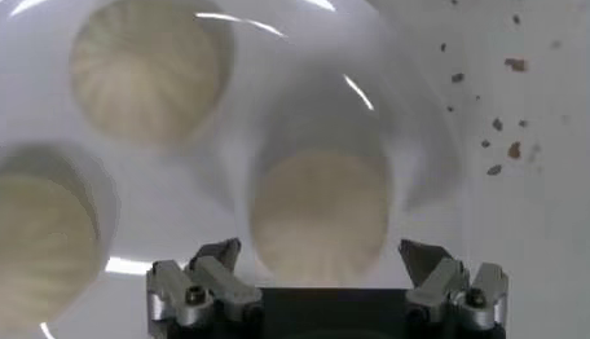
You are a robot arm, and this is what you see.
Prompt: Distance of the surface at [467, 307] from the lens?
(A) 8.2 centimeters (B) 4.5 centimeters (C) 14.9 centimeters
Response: (C)

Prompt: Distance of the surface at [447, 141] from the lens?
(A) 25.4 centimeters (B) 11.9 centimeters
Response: (A)

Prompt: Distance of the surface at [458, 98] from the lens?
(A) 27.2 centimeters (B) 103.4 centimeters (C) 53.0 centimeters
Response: (A)

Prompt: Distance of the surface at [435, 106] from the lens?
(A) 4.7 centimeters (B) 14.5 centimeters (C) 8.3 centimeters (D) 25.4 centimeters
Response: (D)

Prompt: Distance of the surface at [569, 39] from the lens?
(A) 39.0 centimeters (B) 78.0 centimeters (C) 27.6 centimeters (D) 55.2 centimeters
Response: (C)

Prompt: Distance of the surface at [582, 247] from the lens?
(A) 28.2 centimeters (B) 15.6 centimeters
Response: (A)

